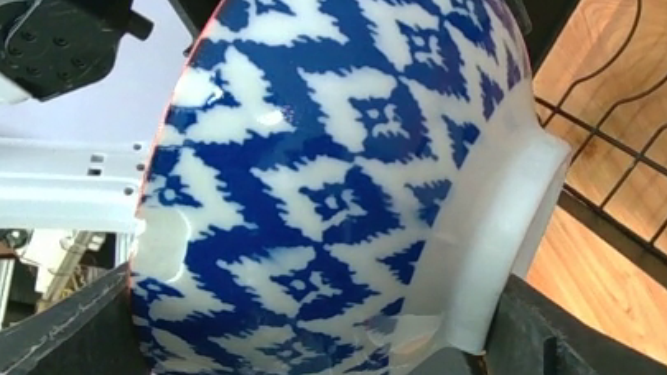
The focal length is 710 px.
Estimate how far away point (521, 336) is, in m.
0.106
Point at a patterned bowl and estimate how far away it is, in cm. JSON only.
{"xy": [353, 181], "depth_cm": 10.8}
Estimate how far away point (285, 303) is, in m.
0.112
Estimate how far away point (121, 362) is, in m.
0.117
